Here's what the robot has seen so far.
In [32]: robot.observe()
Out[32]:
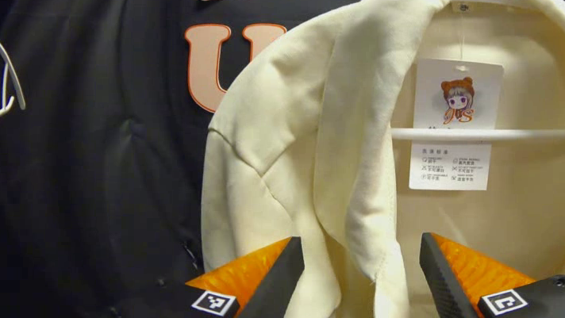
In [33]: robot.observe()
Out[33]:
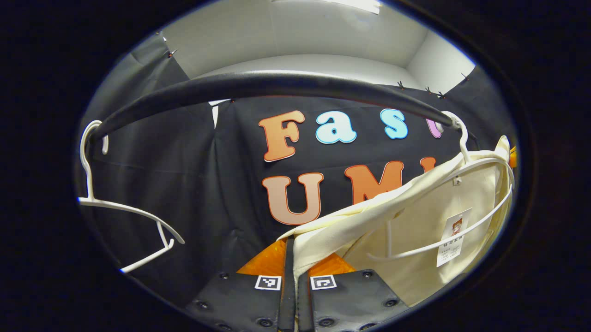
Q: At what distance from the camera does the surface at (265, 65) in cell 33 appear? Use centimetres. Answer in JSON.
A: {"estimate_cm": 114.6}
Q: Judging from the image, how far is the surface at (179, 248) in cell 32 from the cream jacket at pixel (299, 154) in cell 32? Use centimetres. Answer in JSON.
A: {"estimate_cm": 105.3}
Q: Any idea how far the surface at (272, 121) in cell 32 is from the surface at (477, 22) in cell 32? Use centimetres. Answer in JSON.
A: {"estimate_cm": 14.7}
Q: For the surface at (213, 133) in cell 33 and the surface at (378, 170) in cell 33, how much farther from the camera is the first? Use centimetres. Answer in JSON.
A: {"estimate_cm": 26.1}
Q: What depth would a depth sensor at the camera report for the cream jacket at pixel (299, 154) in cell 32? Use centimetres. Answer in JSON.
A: {"estimate_cm": 17.2}
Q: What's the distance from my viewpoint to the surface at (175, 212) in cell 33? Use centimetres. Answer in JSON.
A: {"estimate_cm": 46.2}
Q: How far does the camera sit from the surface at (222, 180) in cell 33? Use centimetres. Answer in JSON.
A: {"estimate_cm": 89.8}
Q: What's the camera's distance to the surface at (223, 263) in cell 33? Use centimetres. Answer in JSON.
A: {"estimate_cm": 57.7}
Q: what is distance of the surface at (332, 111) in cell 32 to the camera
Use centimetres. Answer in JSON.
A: {"estimate_cm": 13.9}
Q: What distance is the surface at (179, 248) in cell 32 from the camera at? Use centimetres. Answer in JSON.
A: {"estimate_cm": 99.0}
